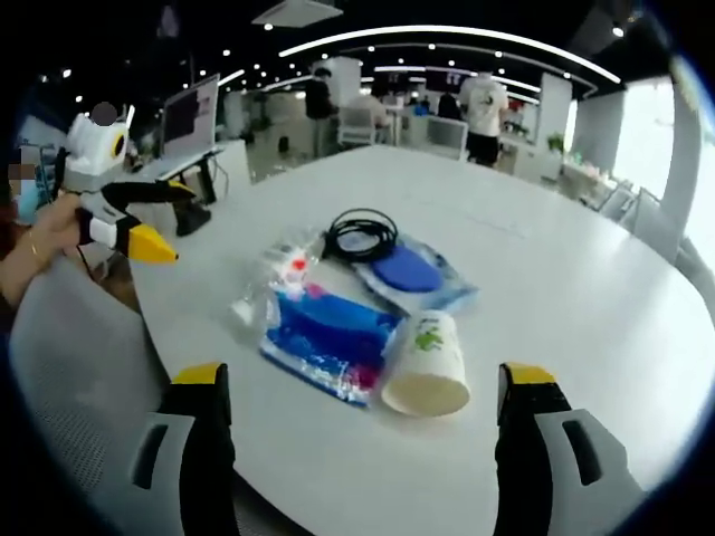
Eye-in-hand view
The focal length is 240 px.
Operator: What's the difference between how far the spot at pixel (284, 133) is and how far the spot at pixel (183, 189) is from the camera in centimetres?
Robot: 391 cm
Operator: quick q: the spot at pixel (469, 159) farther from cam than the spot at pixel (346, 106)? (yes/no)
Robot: no
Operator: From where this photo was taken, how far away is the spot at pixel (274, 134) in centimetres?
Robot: 420 cm
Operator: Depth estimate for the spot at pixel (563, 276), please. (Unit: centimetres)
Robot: 32 cm
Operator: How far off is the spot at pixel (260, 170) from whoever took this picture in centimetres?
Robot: 348 cm
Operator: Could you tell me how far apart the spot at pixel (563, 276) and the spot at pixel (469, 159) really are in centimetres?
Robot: 241 cm
